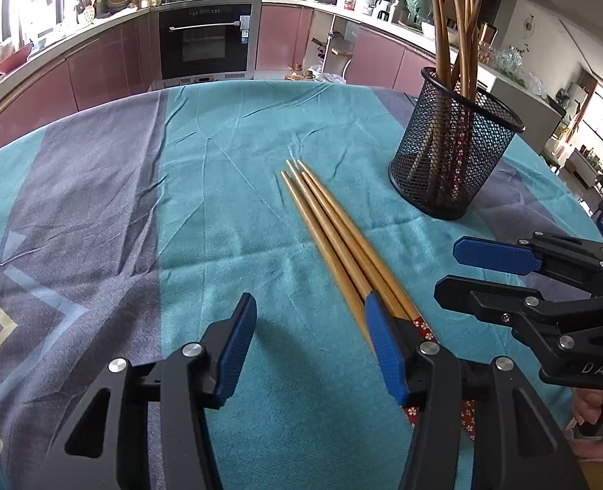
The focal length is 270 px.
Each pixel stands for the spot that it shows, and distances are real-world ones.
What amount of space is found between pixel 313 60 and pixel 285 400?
2044 mm

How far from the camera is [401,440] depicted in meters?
0.097

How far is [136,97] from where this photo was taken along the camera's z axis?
0.222 m

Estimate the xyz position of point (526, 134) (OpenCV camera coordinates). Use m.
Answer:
(0.802, -0.382, 0.631)

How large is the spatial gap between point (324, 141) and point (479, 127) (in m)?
0.138

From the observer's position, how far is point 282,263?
149mm

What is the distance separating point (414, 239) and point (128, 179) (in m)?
0.215

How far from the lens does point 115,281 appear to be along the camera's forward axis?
12.3cm

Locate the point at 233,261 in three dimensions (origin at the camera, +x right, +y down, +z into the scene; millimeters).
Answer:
(-38, 9, 145)

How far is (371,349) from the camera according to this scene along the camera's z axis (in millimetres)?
126

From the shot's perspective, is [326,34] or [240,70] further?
[240,70]

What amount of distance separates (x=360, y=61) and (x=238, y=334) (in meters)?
1.371

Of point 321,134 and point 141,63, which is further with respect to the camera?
point 141,63

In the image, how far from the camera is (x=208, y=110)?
0.768 ft

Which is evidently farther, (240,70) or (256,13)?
(240,70)

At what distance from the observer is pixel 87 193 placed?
0.154 meters

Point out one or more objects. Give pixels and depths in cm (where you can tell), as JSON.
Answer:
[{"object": "black mesh holder", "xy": [454, 145]}, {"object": "built-in oven", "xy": [206, 37], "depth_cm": 153.5}, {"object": "teal tablecloth", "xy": [229, 192], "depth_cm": 17.5}]

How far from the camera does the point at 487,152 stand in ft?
0.457
